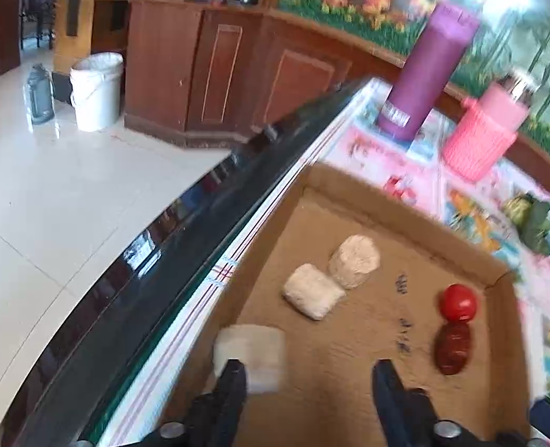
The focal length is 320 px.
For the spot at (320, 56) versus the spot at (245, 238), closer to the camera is the spot at (245, 238).
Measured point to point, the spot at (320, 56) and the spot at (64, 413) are 134.1 cm apart.
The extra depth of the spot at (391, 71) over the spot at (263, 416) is 95.1 cm.
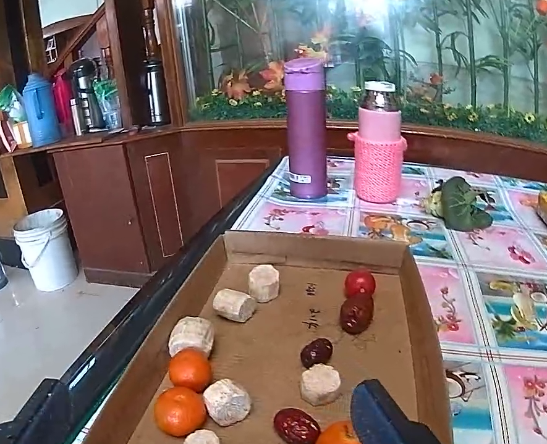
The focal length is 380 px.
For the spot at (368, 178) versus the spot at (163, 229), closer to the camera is the spot at (368, 178).
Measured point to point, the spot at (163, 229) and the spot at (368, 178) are 125.4 cm apart.
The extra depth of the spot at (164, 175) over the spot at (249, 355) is 128.5 cm.
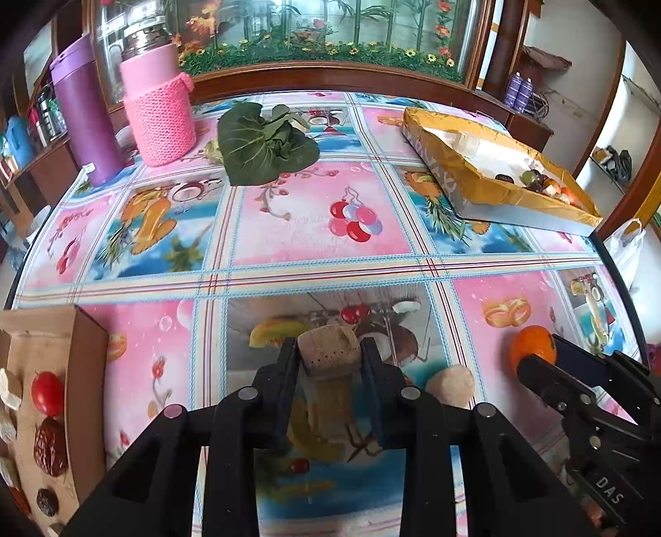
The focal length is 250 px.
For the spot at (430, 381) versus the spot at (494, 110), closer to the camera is the spot at (430, 381).
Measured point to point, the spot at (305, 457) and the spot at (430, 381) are 7.3 cm apart.
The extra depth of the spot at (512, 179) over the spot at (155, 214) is 4.8 cm.
